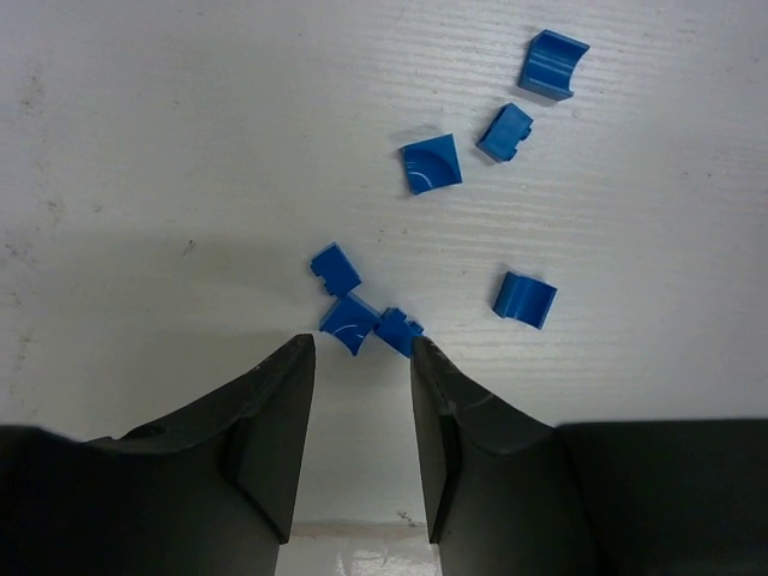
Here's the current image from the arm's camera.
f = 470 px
<question>If your gaze crosses the photo side to side and lands on the tiny dark blue lego at (553, 57) later than the small blue brick at (331, 264), which edge is it heading toward, left or right?</question>
<answer>Right</answer>
<question>When pixel columns are numbered from the left, which object has the smaller column index, the small blue brick at (331, 264) or the tiny dark blue lego at (553, 57)?</question>
<answer>The small blue brick</answer>
<question>If this photo were rotated 180 degrees, which would then sit nearer the bottom edge, the tiny dark blue lego at (553, 57) or the tiny blue brick at (430, 161)?</question>
<answer>The tiny dark blue lego</answer>
<question>If pixel rows were numbered from the bottom of the photo upward, which of the tiny dark blue lego at (553, 57) or the small blue brick at (331, 264) would sit on a lower-numbered row?</question>
<answer>The small blue brick</answer>
